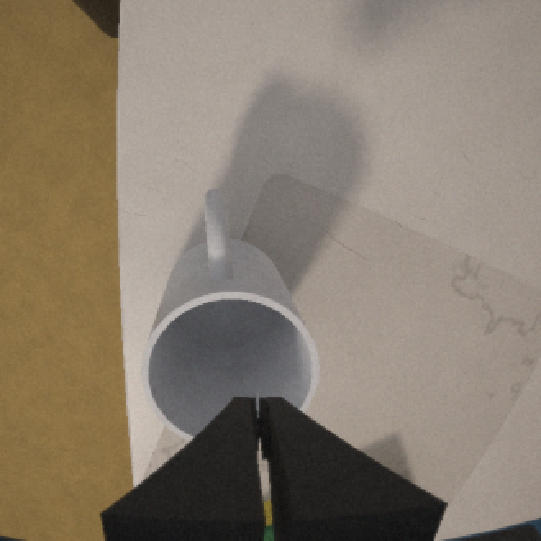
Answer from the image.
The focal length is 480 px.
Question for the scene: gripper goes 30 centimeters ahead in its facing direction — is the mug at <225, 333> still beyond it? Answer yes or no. No.
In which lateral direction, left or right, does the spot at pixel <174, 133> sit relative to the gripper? left
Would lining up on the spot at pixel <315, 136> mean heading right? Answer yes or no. Yes.
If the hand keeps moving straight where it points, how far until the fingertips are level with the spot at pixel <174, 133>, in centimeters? 17.2
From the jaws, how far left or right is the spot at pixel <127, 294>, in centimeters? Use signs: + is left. +7.3
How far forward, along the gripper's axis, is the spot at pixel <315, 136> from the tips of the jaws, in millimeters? 174
